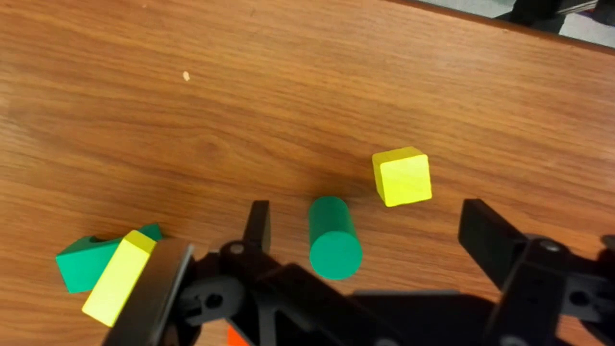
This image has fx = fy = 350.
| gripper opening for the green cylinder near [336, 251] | 26 millimeters |
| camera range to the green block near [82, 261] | 233 millimeters |
